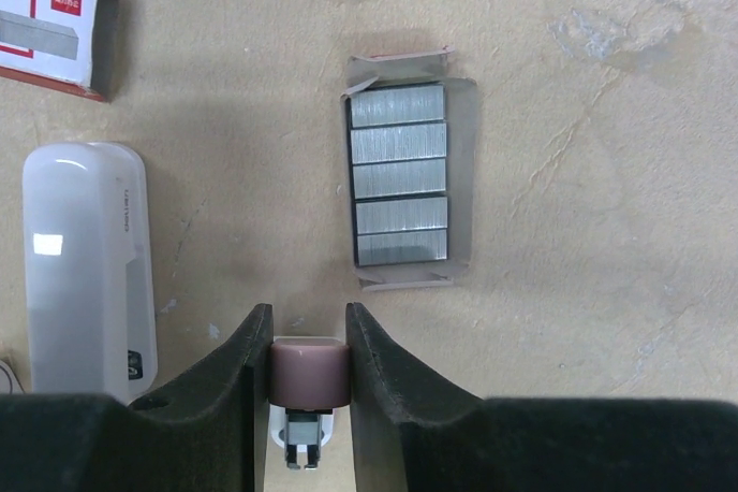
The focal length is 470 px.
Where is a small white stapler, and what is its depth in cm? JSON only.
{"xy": [90, 301], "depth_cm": 15.4}
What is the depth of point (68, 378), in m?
0.159
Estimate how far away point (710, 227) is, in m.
0.184
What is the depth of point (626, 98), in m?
0.171
